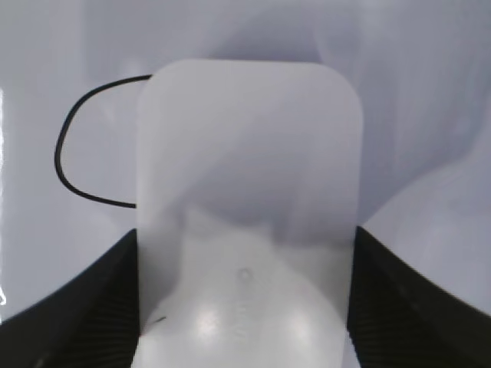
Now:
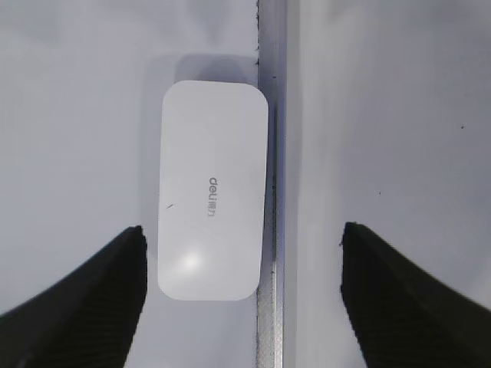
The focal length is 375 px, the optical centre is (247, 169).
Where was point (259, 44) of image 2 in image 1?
out of view
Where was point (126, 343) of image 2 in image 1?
on the gripper
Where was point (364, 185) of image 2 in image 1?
out of view
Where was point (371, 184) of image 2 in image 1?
out of view
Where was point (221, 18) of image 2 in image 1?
out of view
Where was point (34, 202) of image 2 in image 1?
out of view
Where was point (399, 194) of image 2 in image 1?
out of view
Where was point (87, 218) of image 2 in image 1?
out of view
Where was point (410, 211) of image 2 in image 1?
out of view
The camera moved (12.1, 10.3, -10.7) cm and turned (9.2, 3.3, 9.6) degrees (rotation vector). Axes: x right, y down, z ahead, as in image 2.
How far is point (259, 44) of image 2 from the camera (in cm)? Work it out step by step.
In image 1: out of view, so can't triangulate
Depth ≈ 24.7 cm
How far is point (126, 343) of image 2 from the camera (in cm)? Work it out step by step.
In image 1: it moves with the camera, so can't triangulate
Depth ≈ 10.2 cm
